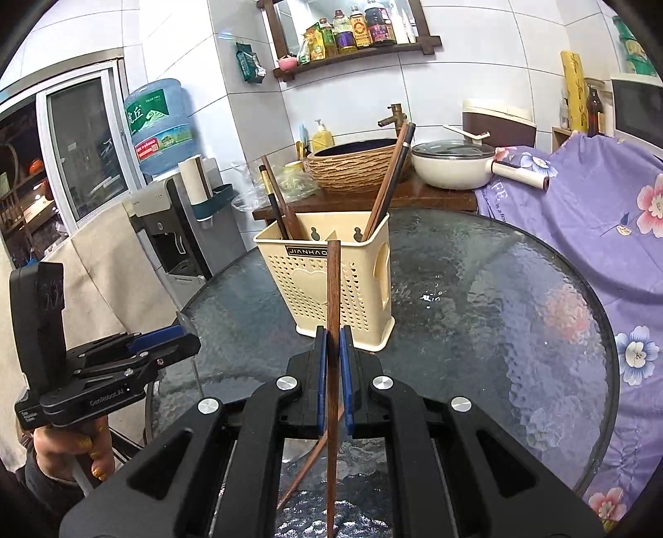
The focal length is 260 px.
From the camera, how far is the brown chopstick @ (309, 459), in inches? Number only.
7.8

